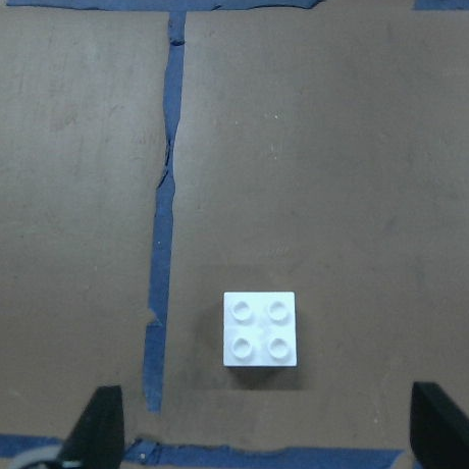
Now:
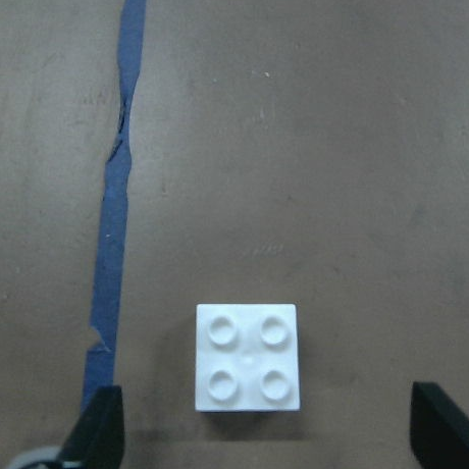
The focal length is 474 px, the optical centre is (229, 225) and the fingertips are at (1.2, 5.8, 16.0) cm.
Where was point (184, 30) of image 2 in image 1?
[212, 83]
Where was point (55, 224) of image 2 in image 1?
[121, 234]
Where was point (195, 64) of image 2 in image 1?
[221, 111]
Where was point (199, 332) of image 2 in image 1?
[225, 312]
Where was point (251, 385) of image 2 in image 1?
[262, 349]
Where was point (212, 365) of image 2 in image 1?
[235, 335]
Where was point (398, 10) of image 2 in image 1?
[380, 61]
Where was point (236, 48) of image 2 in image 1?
[252, 97]
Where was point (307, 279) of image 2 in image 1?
[305, 274]
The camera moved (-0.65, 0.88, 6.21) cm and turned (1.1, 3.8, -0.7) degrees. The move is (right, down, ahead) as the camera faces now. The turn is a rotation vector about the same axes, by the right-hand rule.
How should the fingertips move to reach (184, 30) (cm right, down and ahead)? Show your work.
Match in image 1: (212, 83)
Lens distortion: small
Corrected for the turn = (212, 83) rotated by (-1.1, -3.8, 0.7) degrees = (182, 92)
Shift in y = 92 - 30 = 62 px
Pixels from centre = 92 - 225 = -133 px
Depth = (focal length * move down - pixels from centre * move ahead) / shift = (474 * 0.88 - (-133) * 6.21) / 62 = (417.12 - (-825.93)) / 62 = 1243.05 / 62 = 20.0 cm
Right of the camera = (x - centre x) * depth / focal length = (184 - 229) * 20.0 / 474 = -1.9 cm
Down from the camera = (y - centre y) * depth / focal length = (30 - 225) * 20.0 / 474 = -8.2 cm
From the fingertips = (right, down, depth) - fingertips = (-1.9, -8.2, 20.0) - (1.2, 5.8, 16.0) = (-3.1, -14.0, 4.0) cm
Is that point where the fingertips would close? no
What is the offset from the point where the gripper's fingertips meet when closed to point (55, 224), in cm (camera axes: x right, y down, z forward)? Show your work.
Match in image 1: (121, 234)
Lens distortion: small
Corrected for the turn = (121, 234) rotated by (-1.1, -3.8, 0.7) degrees = (87, 242)
Shift in x = 87 - 55 = 32 px
Pixels from centre = 87 - 229 = -142 px
Depth = (focal length * move right - pixels from centre * move ahead) / shift = (474 * (-0.65) - (-142) * 6.21) / 32 = (-308.1 - (-881.82)) / 32 = 573.72 / 32 = 17.9 cm
Right of the camera = (x - centre x) * depth / focal length = (55 - 229) * 17.9 / 474 = -6.6 cm
Down from the camera = (y - centre y) * depth / focal length = (224 - 225) * 17.9 / 474 = 0.0 cm
From the fingertips = (right, down, depth) - fingertips = (-6.6, 0.0, 17.9) - (1.2, 5.8, 16.0) = (-7.8, -5.8, 1.9) cm
Is that point where the fingertips would close? no
